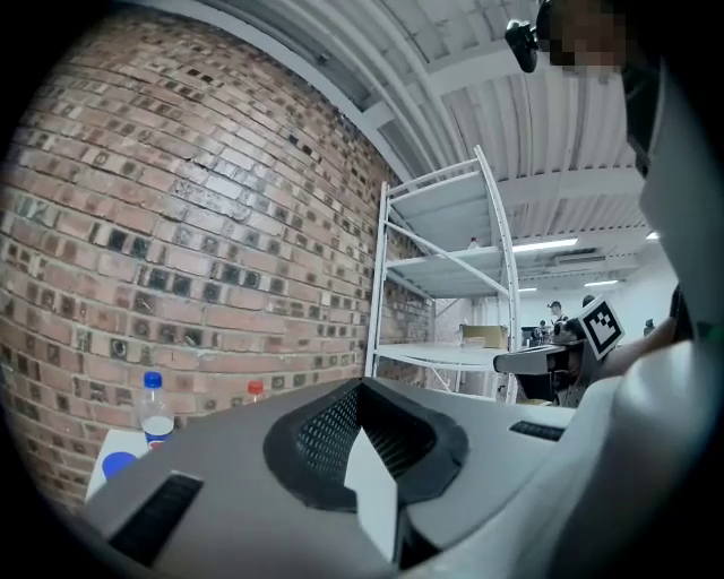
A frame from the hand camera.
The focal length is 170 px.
Prompt: Between the surface at [312, 176] and the surface at [417, 248], which is further from where the shot was taken?
Response: the surface at [417, 248]

Prompt: How much distance separates the camera from the surface at [248, 258]? A rough figure will do.
Response: 45 cm

Prompt: I want to know how far the surface at [490, 155] is from the camera. A rough figure will do.
Response: 141 cm

Prompt: If I'm looking through this camera, how far away is the surface at [434, 308]? A rough figure will do.
Response: 159 cm

Prompt: Need depth of the surface at [396, 134] from the camera. A rough figure will do.
Response: 136 cm

Prompt: 160 cm — is the surface at [438, 260] closer than that to the camera? Reply YES or NO.
Response: YES

Prompt: Estimate, in the real 3D scene, the distance from the surface at [490, 155] to the surface at [396, 134]. A rough figure will do.
Response: 113 cm

